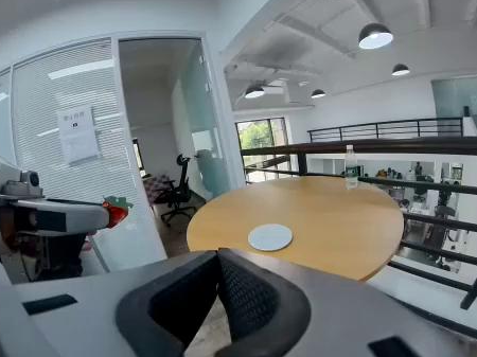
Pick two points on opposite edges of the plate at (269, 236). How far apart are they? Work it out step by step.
Actual size: about 15.4 cm
Edges: (248, 237), (292, 237)
Size in pixels = 292 - 248 = 44 px
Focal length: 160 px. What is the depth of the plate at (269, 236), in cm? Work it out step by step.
Depth = focal length * actual size / size in pixels = 160 * 15.4 / 44 = 56.0 cm
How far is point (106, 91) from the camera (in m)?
1.19
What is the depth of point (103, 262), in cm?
122.1
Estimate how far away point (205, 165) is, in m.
2.35
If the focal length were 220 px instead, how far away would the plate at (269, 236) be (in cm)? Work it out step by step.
Depth = focal length * actual size / size in pixels = 220 * 15.4 / 44 = 77.0 cm
